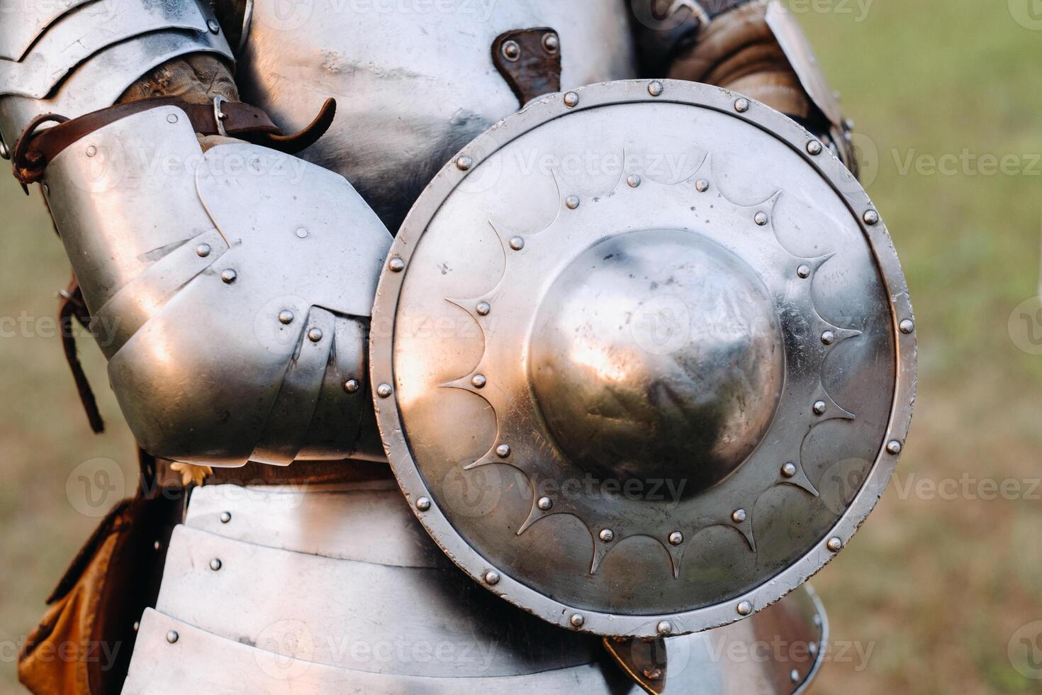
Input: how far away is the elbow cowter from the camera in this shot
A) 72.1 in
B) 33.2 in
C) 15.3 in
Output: B)
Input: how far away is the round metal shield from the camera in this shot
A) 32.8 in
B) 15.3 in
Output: A)
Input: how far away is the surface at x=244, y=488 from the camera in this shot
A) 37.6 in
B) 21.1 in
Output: A)
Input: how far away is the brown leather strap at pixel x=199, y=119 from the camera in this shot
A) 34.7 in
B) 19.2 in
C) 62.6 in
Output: A)
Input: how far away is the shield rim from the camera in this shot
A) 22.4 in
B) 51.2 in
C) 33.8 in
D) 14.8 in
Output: C)
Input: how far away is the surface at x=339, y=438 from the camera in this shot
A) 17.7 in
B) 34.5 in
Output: B)
